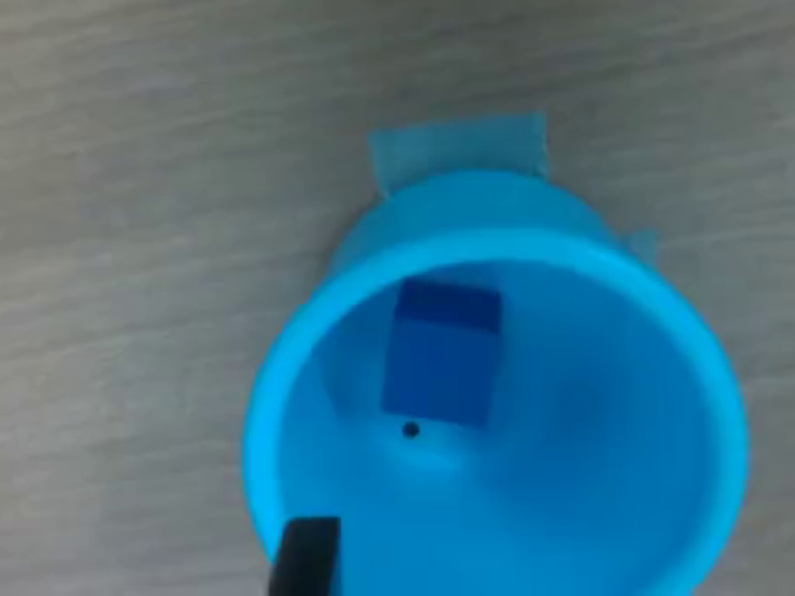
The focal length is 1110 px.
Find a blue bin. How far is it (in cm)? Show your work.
Location: (686, 452)
Edge pixels: (255, 384), (737, 384)
Size in pixels = 737 − 255 = 482 px
Physical size ≈ 9.3 cm
Depth = focal length × physical size ÷ size in pixels = 1110 × 9.3 ÷ 482 = 21.4 cm
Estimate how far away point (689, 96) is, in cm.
27.8
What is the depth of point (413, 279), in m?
0.281
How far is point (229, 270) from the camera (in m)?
0.290
